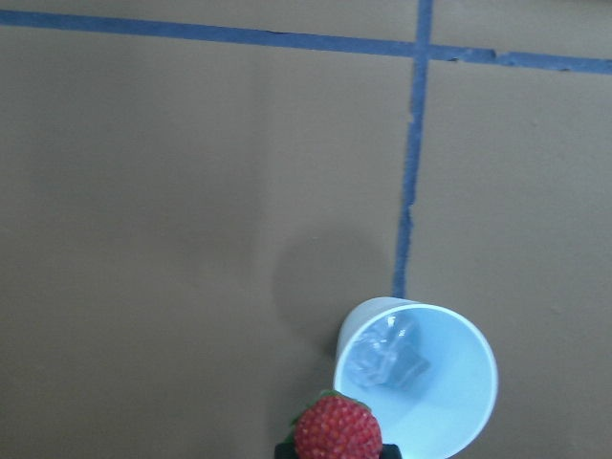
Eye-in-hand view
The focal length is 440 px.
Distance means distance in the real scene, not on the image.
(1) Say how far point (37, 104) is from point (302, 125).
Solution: about 171 millimetres
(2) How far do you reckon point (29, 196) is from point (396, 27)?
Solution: about 262 millimetres
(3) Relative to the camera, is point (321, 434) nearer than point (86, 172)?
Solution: yes
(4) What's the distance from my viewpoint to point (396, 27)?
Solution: about 290 millimetres
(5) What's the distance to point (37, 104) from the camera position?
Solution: about 285 millimetres
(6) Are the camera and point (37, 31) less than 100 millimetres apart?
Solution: no
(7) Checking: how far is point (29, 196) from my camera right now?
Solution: about 286 millimetres
